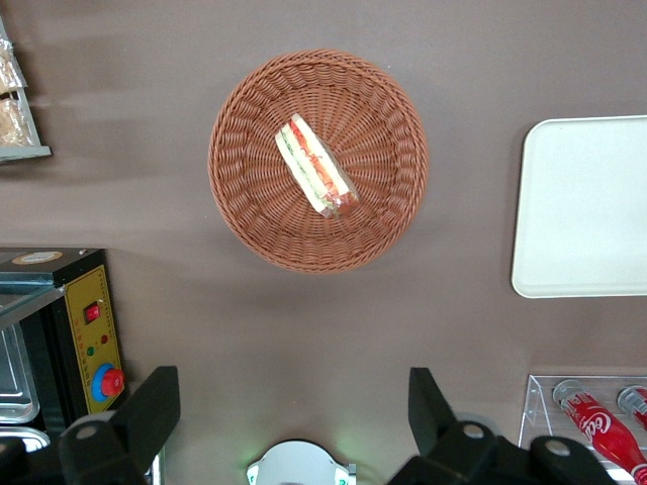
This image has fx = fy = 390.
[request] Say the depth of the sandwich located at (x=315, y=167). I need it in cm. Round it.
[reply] 48 cm from the camera.
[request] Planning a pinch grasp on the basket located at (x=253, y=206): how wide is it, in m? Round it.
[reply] It's about 0.29 m across.
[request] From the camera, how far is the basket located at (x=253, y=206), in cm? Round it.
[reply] 58 cm or so.
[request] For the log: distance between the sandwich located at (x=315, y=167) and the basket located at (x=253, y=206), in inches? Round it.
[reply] 6 in or so.
